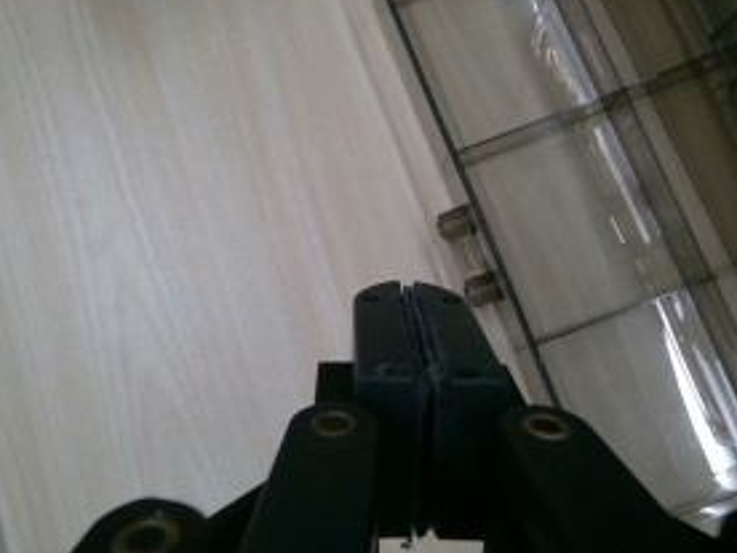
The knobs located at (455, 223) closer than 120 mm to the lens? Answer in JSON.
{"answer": false}
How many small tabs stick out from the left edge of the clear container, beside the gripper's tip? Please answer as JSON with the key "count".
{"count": 2}
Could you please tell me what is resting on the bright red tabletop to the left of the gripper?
The surface to the left of the gripper is actually a pale wood-grain one, not bright red, and nothing is resting on it there.
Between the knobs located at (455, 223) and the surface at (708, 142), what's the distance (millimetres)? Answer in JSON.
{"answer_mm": 104}
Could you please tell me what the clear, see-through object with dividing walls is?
It appears to be a transparent plastic box or tray divided into compartments.
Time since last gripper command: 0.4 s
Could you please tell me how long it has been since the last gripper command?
0.4 seconds
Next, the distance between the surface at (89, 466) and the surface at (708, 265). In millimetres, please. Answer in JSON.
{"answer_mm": 240}
